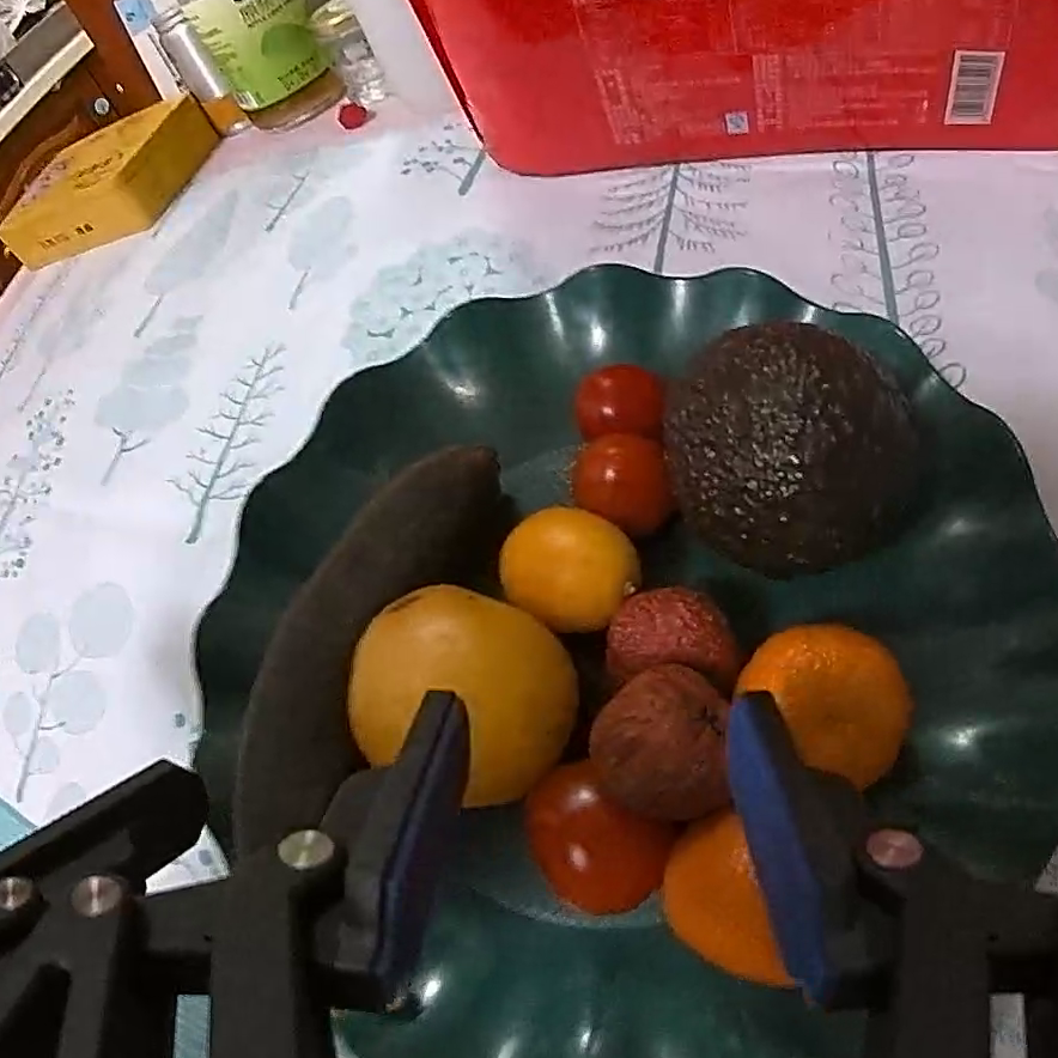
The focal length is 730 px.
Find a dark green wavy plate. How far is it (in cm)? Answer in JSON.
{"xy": [989, 533], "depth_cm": 16.6}
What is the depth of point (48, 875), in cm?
7.9
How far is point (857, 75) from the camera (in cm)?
23.1
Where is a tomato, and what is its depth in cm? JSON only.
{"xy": [588, 833], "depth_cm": 14.6}
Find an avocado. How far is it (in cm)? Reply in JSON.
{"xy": [784, 462], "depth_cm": 15.3}
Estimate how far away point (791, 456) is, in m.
0.152
